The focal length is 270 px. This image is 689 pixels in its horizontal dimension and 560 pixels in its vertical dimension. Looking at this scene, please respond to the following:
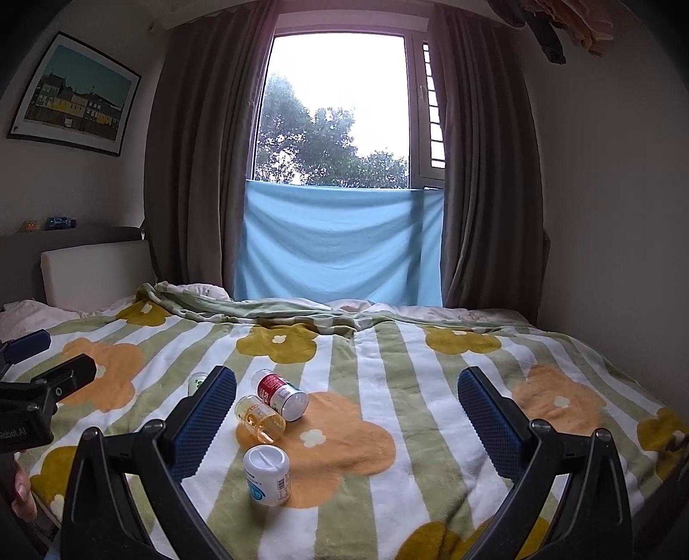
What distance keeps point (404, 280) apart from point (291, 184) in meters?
0.772

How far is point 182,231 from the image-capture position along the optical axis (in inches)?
42.51

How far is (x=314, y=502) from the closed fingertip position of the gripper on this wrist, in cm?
28.8

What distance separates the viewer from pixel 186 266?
1112 millimetres

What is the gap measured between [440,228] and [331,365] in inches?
37.96

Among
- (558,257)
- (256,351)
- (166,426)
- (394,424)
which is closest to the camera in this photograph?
(166,426)

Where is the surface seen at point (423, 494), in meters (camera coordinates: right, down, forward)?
(0.108, 0.275, 0.276)

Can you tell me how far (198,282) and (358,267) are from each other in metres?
0.795

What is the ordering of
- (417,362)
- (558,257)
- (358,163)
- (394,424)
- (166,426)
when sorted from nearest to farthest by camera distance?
(166,426) → (394,424) → (417,362) → (558,257) → (358,163)

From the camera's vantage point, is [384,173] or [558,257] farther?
[384,173]

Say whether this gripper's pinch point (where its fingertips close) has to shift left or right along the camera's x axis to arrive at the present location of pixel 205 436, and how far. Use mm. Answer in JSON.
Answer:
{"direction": "left", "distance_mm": 53}

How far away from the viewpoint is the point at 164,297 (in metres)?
0.843

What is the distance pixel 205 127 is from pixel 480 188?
1325 millimetres

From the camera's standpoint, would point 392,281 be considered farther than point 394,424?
Yes

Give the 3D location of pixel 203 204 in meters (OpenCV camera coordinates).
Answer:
(-0.638, -0.405, 1.030)

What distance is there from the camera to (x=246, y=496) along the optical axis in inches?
10.60

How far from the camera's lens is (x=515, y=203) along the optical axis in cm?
107.5

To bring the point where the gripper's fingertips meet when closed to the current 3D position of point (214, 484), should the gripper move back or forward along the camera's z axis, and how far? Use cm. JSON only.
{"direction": "forward", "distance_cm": 14.1}

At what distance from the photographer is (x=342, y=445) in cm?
39.0

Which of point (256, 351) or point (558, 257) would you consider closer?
point (256, 351)

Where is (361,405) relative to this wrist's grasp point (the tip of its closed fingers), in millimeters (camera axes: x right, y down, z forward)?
(32, 190, 379)

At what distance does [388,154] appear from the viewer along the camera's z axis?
1.251 m

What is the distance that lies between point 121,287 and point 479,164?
172.2cm

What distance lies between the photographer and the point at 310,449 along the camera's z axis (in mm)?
379

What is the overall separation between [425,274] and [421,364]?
79.9 cm

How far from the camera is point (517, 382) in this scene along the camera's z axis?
1.717 feet

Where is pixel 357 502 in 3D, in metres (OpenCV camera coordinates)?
(0.017, 0.280, 0.276)
